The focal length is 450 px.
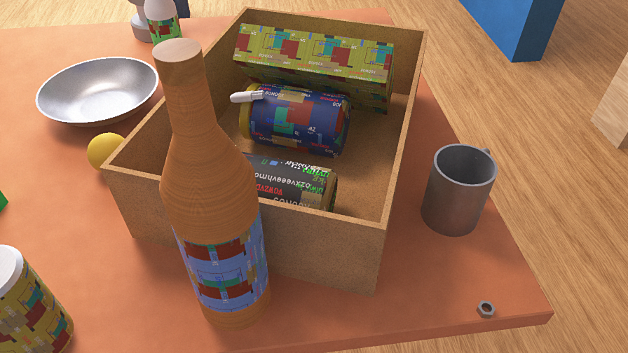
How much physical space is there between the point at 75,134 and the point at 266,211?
0.421 m

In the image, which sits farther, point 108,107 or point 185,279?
point 108,107

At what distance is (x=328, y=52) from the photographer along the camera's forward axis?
0.585 metres

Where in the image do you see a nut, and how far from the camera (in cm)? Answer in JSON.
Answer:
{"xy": [488, 307], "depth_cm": 47.8}

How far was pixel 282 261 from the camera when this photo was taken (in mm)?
490

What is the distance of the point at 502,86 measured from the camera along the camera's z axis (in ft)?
6.374

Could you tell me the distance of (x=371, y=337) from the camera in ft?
1.521

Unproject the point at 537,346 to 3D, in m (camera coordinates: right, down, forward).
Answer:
(0.563, 0.428, 1.121)

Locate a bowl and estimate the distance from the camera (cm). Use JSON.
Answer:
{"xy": [97, 91], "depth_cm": 76.3}

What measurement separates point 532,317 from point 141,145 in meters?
0.476

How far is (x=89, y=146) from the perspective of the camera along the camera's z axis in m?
0.595

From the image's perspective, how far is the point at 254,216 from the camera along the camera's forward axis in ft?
1.222

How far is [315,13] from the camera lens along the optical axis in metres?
0.984

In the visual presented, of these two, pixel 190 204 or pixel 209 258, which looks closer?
pixel 190 204

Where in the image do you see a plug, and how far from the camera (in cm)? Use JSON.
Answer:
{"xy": [247, 96], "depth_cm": 59.3}

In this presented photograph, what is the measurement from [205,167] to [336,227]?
0.153 meters

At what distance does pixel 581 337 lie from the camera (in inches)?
44.76

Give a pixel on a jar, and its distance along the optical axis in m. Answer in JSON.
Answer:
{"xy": [296, 120], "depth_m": 0.593}

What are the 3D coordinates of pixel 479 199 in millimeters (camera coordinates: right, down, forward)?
(188, 27, 506)

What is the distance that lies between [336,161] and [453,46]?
5.869ft
